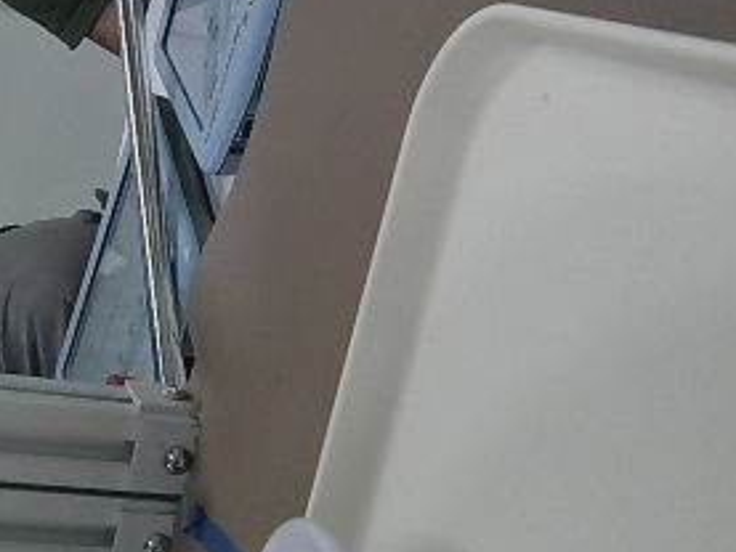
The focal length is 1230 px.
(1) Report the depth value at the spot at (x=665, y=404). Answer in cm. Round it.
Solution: Roughly 21cm.
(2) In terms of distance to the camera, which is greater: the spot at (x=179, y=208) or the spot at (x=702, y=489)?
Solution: The spot at (x=179, y=208).
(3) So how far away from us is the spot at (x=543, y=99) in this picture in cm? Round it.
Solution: Roughly 26cm.
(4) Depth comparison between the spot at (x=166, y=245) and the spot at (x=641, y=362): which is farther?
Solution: The spot at (x=166, y=245).
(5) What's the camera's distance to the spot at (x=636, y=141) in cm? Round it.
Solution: Roughly 23cm.
